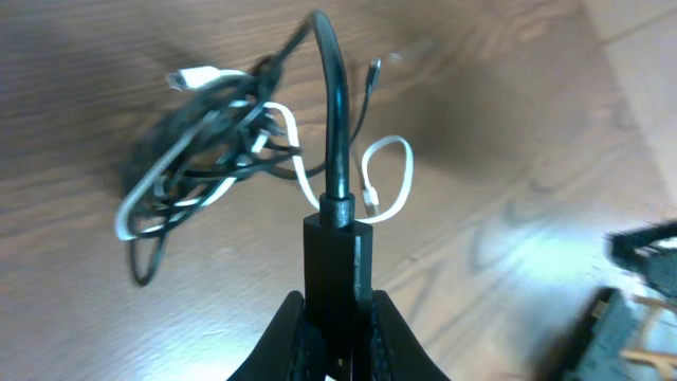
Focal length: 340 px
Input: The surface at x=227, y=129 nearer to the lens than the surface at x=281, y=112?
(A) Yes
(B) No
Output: A
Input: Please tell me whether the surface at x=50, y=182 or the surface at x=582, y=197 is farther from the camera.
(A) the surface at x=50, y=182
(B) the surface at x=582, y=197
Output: B
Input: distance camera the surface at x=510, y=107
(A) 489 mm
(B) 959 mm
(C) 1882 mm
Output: A
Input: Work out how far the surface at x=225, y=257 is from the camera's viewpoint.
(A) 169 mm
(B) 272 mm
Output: B
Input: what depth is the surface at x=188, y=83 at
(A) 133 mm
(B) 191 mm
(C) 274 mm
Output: C
